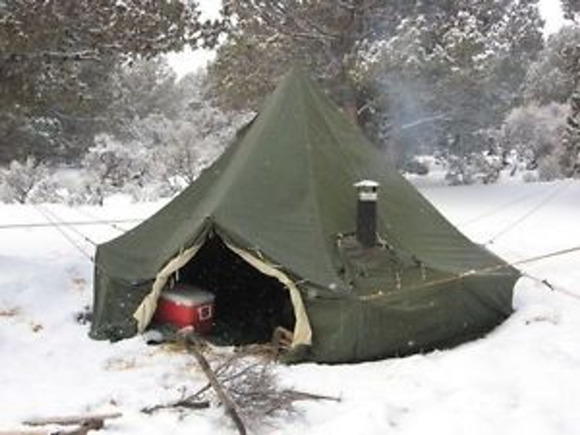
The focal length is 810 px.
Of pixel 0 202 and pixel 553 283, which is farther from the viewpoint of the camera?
pixel 0 202

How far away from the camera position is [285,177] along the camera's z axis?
8.20 m

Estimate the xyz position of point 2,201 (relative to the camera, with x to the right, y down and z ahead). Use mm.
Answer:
(-7340, -396, 20719)

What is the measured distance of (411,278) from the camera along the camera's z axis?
25.2 ft

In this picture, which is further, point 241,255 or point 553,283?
point 553,283

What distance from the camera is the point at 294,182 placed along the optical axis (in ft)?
26.8

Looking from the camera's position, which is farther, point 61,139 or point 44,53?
point 61,139

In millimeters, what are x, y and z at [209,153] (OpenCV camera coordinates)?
(-2908, -2309, 29219)

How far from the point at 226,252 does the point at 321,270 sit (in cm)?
309

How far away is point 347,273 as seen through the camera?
742 centimetres

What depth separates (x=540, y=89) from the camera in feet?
118

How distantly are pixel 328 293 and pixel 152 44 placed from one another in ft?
15.8

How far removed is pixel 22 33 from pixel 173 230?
3.01 meters

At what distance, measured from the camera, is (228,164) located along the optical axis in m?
8.85

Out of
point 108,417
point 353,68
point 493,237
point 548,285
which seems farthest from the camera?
point 353,68

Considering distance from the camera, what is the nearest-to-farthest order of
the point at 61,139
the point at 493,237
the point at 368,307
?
the point at 368,307 → the point at 493,237 → the point at 61,139

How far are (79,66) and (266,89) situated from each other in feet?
14.0

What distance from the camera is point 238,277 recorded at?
33.2ft

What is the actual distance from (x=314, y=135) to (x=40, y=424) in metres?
4.21

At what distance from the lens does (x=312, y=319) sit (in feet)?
23.4

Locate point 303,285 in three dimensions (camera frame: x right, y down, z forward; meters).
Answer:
(0.12, 0.60, 7.17)

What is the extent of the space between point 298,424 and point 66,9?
6.43 m

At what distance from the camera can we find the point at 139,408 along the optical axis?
601 centimetres
